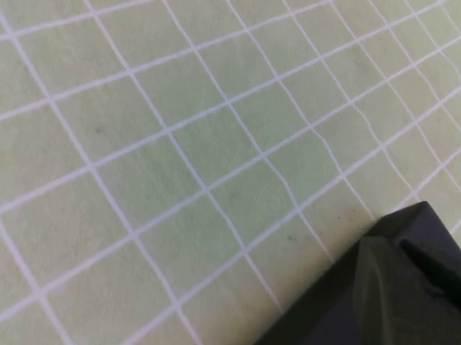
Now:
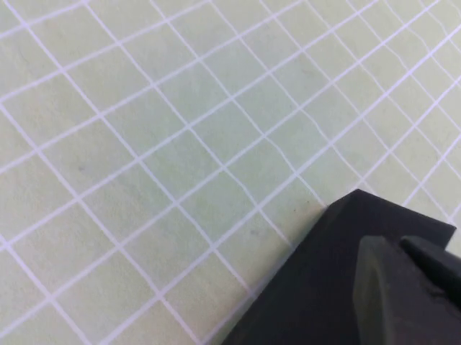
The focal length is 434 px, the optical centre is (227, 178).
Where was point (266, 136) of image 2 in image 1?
[313, 128]
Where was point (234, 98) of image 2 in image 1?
[281, 80]
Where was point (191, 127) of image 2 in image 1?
[231, 104]
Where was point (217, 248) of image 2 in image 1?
[249, 252]
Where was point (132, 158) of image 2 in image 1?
[161, 128]
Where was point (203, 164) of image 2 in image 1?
[241, 149]
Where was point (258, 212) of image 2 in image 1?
[298, 214]
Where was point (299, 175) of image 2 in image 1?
[345, 177]
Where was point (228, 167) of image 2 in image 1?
[268, 157]
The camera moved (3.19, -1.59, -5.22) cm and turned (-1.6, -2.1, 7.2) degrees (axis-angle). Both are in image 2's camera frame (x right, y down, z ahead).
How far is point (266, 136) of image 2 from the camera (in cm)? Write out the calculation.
Match in image 1: (313, 128)
Lens distortion: small
Corrected for the turn = (313, 128) rotated by (1.6, 2.1, -7.2) degrees = (322, 104)
Shift in x = 322 - 266 = 56 px
Pixels from centre = 322 - 227 = 95 px
Depth = (focal length * move right - pixels from centre * move ahead) / shift = (434 * 3.19 - 95 * (-5.22)) / 56 = (1384.46 - (-495.9)) / 56 = 1880.36 / 56 = 33.6 cm
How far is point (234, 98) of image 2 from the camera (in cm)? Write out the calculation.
Match in image 1: (281, 80)
Lens distortion: small
Corrected for the turn = (281, 80) rotated by (1.6, 2.1, -7.2) degrees = (284, 60)
Shift in x = 284 - 234 = 50 px
Pixels from centre = 284 - 227 = 57 px
Depth = (focal length * move right - pixels from centre * move ahead) / shift = (434 * 3.19 - 57 * (-5.22)) / 50 = (1384.46 - (-297.54)) / 50 = 1682 / 50 = 33.6 cm
